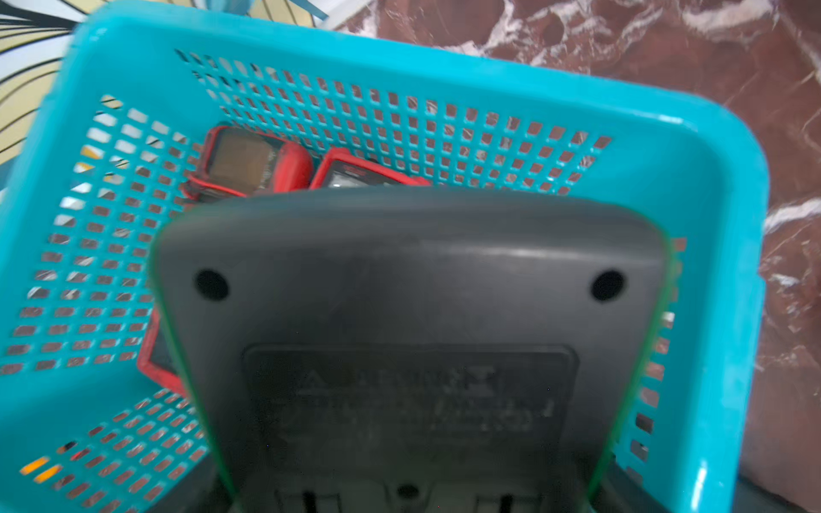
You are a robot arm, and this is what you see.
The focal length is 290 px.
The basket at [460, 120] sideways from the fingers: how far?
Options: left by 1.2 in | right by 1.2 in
right by 1.2 in

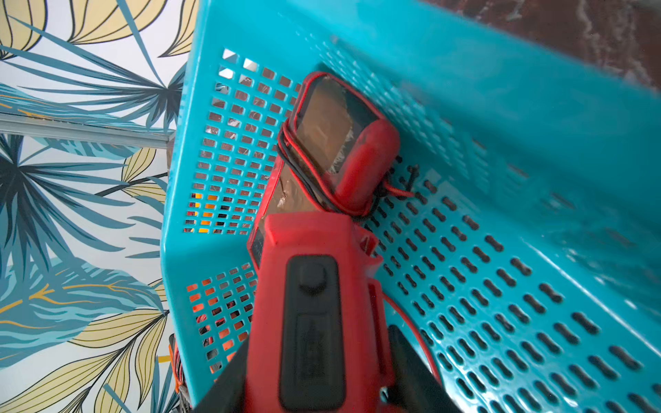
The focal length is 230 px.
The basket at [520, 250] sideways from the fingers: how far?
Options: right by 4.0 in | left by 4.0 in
right by 4.0 in

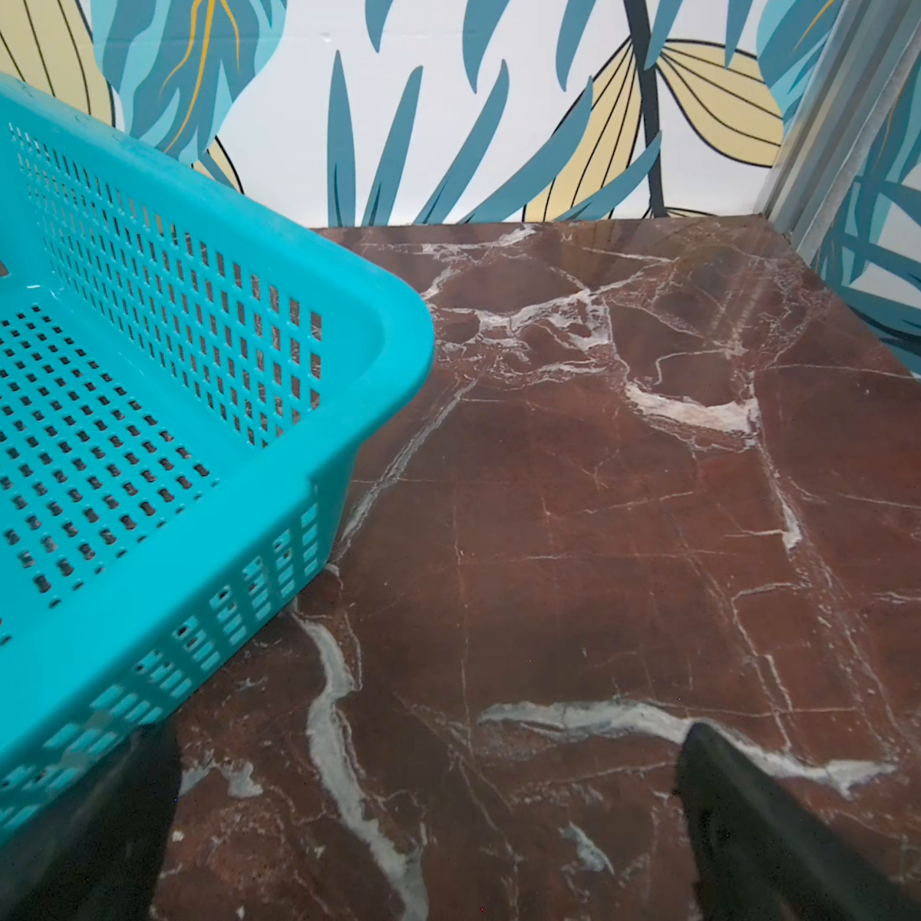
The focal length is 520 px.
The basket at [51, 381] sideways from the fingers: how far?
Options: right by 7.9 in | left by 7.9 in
left by 7.9 in

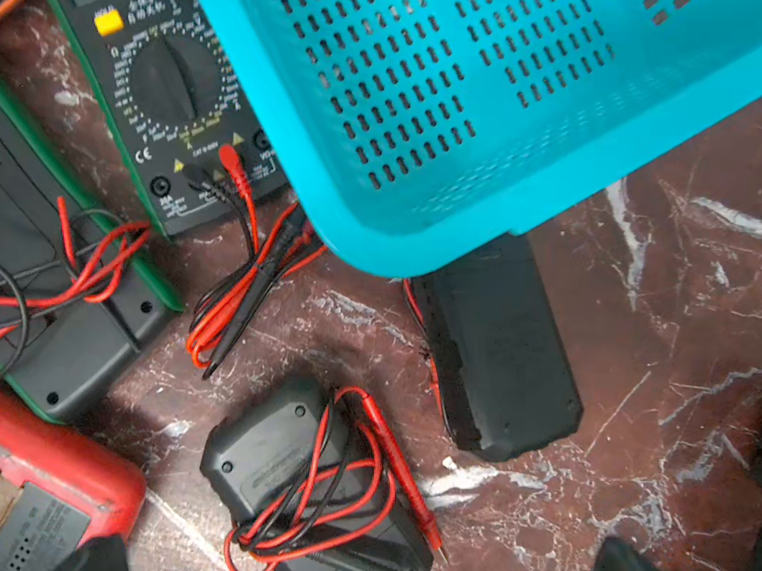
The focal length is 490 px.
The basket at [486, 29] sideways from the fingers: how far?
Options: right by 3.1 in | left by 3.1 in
right by 3.1 in

